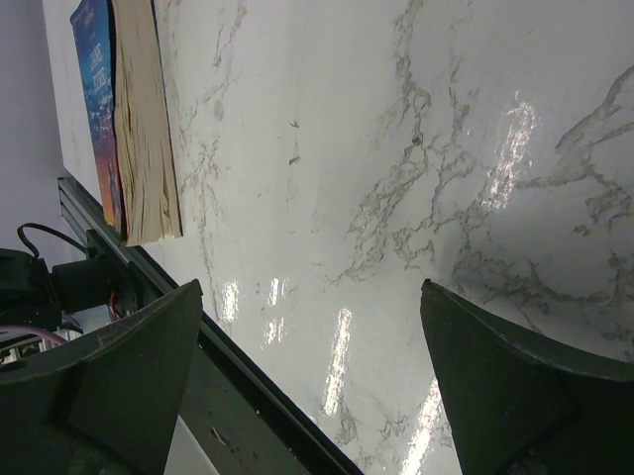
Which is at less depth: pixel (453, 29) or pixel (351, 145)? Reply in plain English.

Pixel (453, 29).

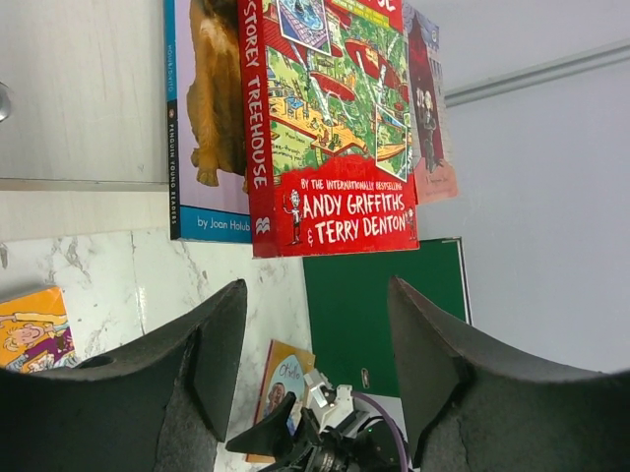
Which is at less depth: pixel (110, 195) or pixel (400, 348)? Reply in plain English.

Pixel (400, 348).

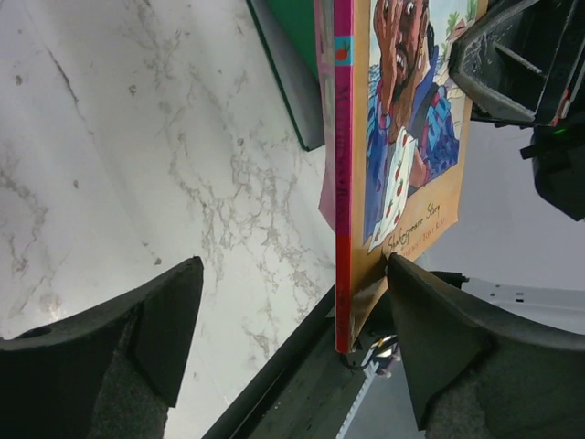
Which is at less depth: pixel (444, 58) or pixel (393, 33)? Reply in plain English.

Pixel (393, 33).

